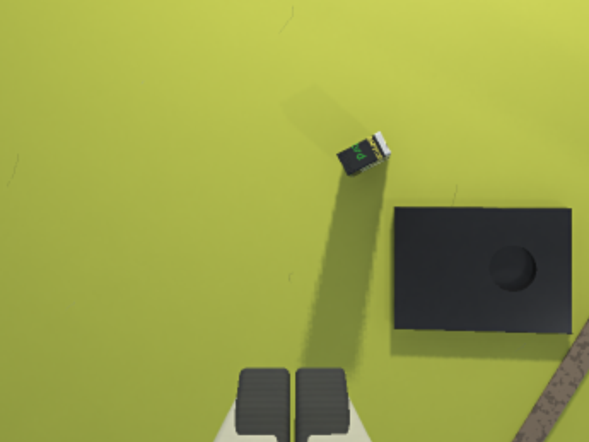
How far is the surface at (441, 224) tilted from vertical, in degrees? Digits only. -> 90
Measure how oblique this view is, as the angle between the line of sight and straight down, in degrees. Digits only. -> 8
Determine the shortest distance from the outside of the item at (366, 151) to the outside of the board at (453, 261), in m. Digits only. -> 0.03
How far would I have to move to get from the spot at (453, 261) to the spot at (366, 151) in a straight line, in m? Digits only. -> 0.11
